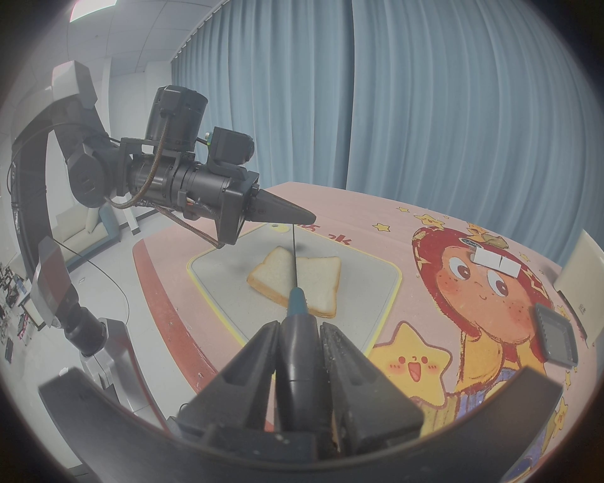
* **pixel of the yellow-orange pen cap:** not in this picture
* **pixel of the slice:** (316, 281)
